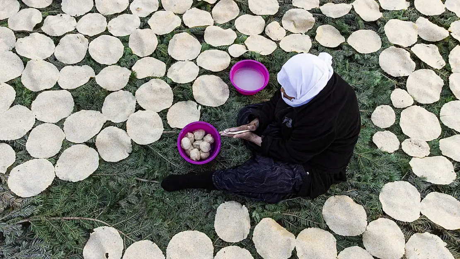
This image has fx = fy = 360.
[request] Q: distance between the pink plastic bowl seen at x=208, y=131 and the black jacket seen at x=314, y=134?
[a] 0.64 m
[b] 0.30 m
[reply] a
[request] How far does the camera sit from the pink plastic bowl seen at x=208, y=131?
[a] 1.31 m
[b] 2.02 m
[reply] b
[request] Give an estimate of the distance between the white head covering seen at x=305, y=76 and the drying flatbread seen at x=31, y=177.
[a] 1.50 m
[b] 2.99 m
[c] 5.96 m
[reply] a
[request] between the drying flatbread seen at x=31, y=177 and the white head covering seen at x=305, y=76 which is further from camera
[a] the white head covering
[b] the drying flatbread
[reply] b
